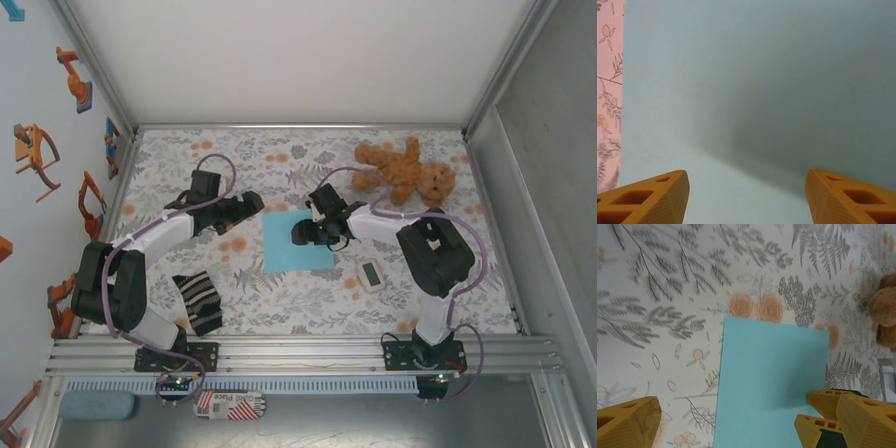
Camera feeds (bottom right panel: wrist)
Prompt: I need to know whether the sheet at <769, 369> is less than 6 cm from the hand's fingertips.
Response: No.

